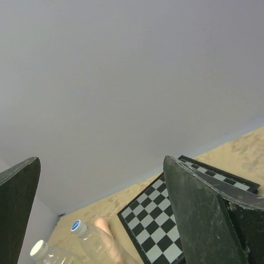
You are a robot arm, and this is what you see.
The distance from the camera to the blue cap at (78, 225) is 470 mm.
The lateral offset of the blue cap at (78, 225) from the gripper fingertips is 51 mm to the left.
